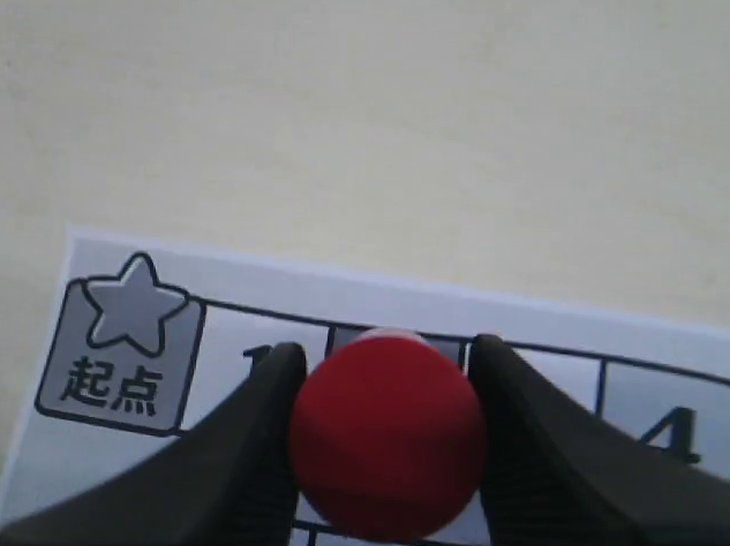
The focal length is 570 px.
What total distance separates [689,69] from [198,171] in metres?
0.20

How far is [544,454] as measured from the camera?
2.92 inches

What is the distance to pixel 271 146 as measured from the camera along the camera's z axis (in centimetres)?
22.2

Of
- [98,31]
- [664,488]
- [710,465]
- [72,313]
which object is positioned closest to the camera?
[664,488]

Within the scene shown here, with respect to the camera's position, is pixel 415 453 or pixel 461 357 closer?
pixel 415 453

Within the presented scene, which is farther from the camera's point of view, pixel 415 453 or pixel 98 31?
pixel 98 31

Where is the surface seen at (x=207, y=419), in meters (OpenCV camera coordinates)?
(-0.023, 0.022, 0.085)

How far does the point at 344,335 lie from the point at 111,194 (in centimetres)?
10.7

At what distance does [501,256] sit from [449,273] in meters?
0.02

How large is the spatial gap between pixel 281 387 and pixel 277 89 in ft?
0.54

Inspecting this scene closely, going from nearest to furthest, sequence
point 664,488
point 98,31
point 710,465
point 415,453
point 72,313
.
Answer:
point 664,488, point 415,453, point 710,465, point 72,313, point 98,31

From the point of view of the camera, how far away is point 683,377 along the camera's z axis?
7.62 inches

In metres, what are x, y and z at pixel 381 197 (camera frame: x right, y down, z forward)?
(0.006, -0.029, 0.215)

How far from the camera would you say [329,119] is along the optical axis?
0.22 metres

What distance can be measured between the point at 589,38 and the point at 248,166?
0.14 metres

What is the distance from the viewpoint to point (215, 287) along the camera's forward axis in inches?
8.29

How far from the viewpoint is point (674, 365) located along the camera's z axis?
194mm

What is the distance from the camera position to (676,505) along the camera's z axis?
0.190 ft

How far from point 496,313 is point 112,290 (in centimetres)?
14.1

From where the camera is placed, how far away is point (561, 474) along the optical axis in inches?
2.66

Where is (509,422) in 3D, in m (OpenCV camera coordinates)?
(0.022, 0.023, 0.090)

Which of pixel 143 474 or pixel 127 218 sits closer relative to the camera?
pixel 143 474

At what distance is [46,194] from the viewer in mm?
223
